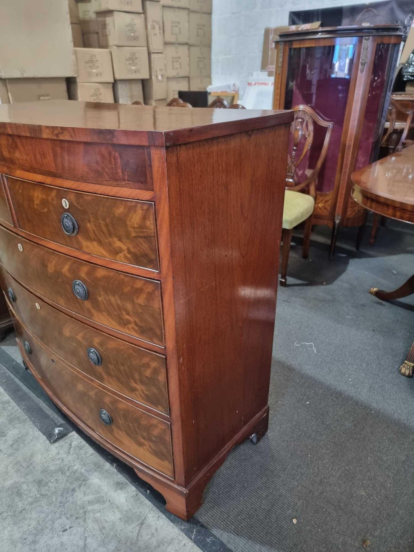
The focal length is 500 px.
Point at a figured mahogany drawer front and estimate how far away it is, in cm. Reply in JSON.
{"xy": [94, 349], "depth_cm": 165.4}
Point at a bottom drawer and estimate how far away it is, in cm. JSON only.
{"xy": [103, 409], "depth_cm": 175.8}
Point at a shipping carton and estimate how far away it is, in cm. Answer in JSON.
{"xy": [36, 89], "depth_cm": 348.2}
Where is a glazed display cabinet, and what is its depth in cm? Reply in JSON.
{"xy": [343, 101], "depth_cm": 312.0}
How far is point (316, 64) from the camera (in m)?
3.13
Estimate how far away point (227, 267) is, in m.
1.55
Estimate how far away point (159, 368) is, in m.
1.52
